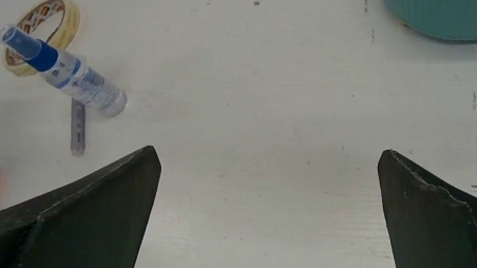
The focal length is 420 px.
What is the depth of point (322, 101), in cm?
36.2
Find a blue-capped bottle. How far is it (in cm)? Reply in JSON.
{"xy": [63, 70], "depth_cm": 34.8}
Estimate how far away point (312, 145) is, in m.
0.349
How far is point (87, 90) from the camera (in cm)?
37.3
